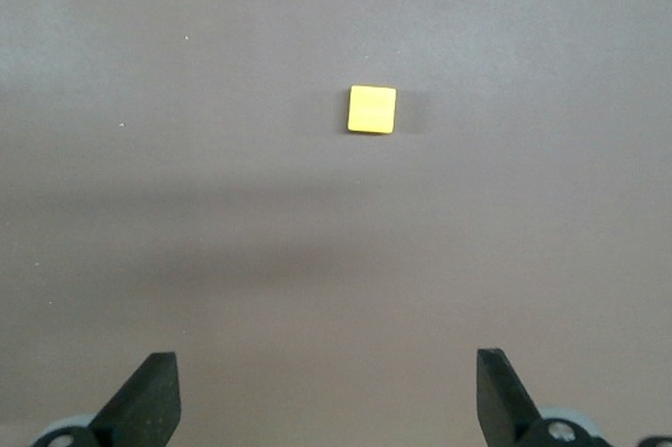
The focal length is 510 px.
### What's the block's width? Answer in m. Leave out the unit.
0.051

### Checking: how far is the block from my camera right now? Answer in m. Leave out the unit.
0.566

